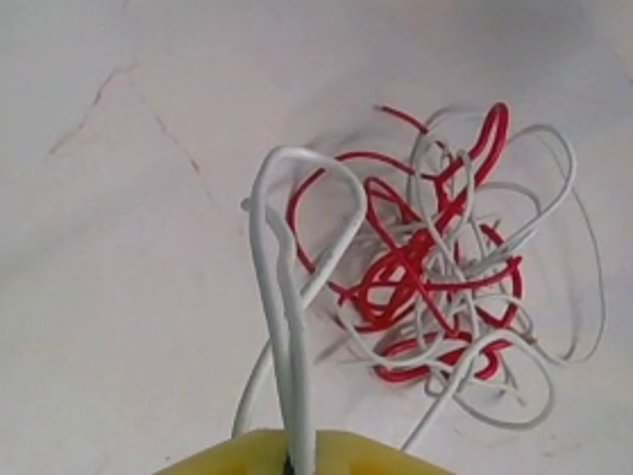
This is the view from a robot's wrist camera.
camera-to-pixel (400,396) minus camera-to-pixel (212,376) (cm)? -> 4.0
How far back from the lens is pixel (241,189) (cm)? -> 26.7
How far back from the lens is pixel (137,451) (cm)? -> 22.2
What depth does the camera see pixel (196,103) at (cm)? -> 26.6
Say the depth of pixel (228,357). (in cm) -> 24.7
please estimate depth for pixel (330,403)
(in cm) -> 26.4
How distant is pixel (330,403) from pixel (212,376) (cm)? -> 4.0
